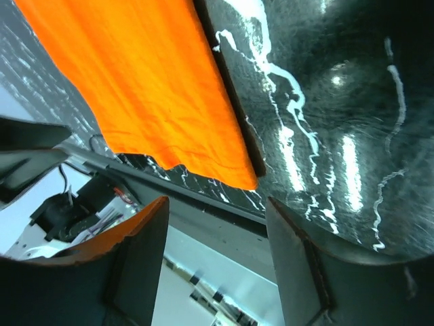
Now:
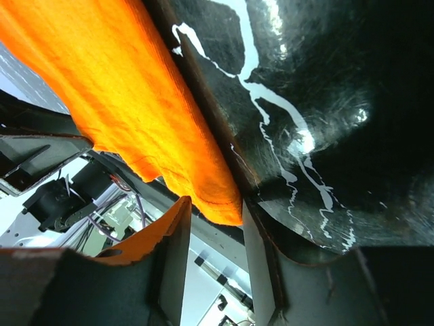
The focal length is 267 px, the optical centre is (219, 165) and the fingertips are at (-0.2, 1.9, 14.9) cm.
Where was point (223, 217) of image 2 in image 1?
[239, 181]
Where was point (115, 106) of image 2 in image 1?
[150, 101]
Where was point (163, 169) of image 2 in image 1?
[186, 153]
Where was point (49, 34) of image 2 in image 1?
[108, 46]
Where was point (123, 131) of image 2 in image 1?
[152, 123]
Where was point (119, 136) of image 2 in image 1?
[149, 128]
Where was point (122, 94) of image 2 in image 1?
[161, 88]
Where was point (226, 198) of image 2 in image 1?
[242, 162]
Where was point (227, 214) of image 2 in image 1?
[242, 178]
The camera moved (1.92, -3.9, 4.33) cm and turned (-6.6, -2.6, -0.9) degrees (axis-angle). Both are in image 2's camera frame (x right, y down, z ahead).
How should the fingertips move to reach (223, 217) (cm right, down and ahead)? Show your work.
Match in image 1: (239, 181)
Lens distortion: small
Corrected for the turn = (239, 181) rotated by (6.6, 2.6, 0.9) degrees = (251, 151)
Disparity in y = 151 − 217 = -66 px
Pixels from centre = 151 − 165 = -14 px
Depth = (focal length × move down − pixels from centre × move ahead) ÷ disparity = (267 × (-3.9) − (-14) × 4.33) ÷ (-66) = (-1041.3 − (-60.62)) ÷ (-66) = -980.68 ÷ (-66) = 14.9 cm
Right of the camera = (x − centre x) × depth ÷ focal length = (223 − 219) × 14.9 ÷ 267 = 0.2 cm
Down from the camera = (y − centre y) × depth ÷ focal length = (217 − 165) × 14.9 ÷ 267 = 2.9 cm
From the fingertips = (right, down, depth) − fingertips = (0.2, 2.9, 14.9) − (-0.2, 1.9, 14.9) = (0.4, 1.0, 0.0) cm
Would the fingertips close on that exact spot? yes
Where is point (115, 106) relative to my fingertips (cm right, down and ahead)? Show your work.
Match in image 1: (150, 101)
Lens distortion: small
Corrected for the turn = (150, 101) rotated by (6.6, 2.6, 0.9) degrees = (162, 67)
Disparity in x = 162 − 115 = 47 px
Pixels from centre = 162 − 219 = -57 px
Depth = (focal length × move right − pixels from centre × move ahead) ÷ disparity = (267 × 1.92 − (-57) × 4.33) ÷ 47 = (512.64 − (-246.81)) ÷ 47 = 759.45 ÷ 47 = 16.2 cm
Right of the camera = (x − centre x) × depth ÷ focal length = (115 − 219) × 16.2 ÷ 267 = -6.3 cm
Down from the camera = (y − centre y) × depth ÷ focal length = (106 − 165) × 16.2 ÷ 267 = -3.6 cm
From the fingertips = (right, down, depth) − fingertips = (-6.3, -3.6, 16.2) − (-0.2, 1.9, 14.9) = (-6.1, -5.5, 1.3) cm
Would the fingertips close on that exact spot? no
